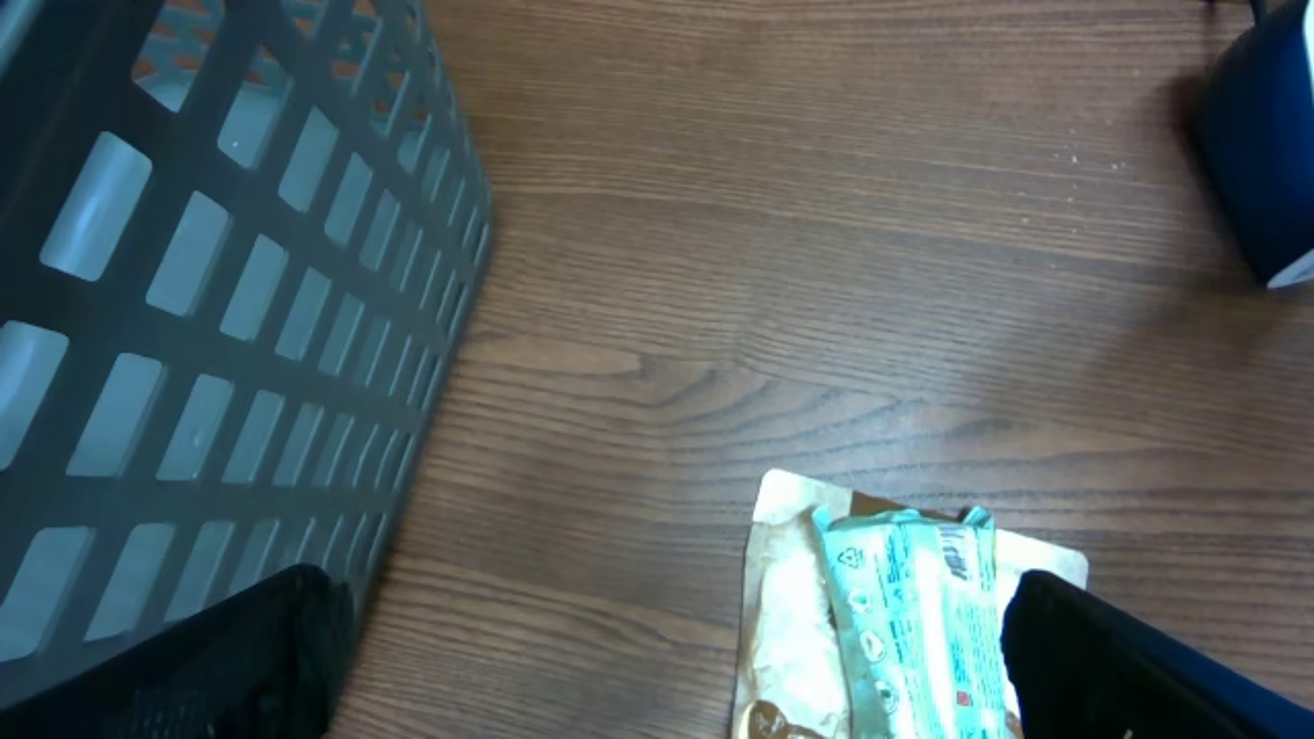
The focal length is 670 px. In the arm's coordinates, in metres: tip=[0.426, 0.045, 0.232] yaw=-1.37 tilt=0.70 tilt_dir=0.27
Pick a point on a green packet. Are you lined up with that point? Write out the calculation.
Green packet: at (910, 563)
Spot straight below the gripper: (685, 558)
Error right in the image ≈ 0.097 m
Error up in the image ≈ 0.000 m
Image right, in the arm's axes = (cos(yaw), sin(yaw)) = (cos(-1.37), sin(-1.37)) = (0.199, -0.980)
Image up, in the arm's axes = (-sin(yaw), cos(yaw)) = (0.980, 0.199)
Move = error right · image right + error up · image up = 0.097 · (0.199, -0.980) + 0.000 · (0.980, 0.199) = (0.019, -0.095) m
New position = tip + move = (0.426, 0.045) + (0.019, -0.095) = (0.445, -0.050) m
Distance to move = √(0.019² + (-0.095)²) = 0.097 m
Lined up (within 0.02 m)? 0.097 ≥ 0.02, so no
